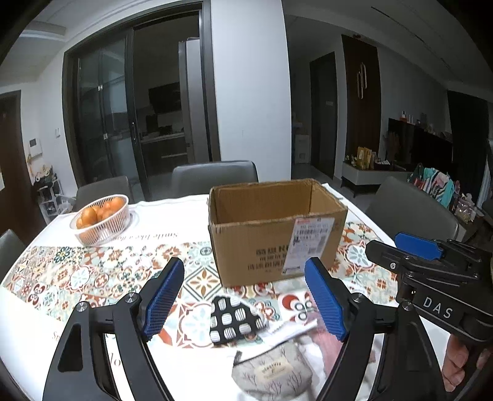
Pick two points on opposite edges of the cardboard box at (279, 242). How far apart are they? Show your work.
Actual size ≈ 20.3 cm
Opposite edges: (273, 182), (284, 278)
Apparent size = sqrt((284 - 273)^2 + (278 - 182)^2) = 97 px
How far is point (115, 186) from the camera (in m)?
0.736
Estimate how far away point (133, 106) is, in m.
1.246
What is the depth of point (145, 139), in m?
3.101
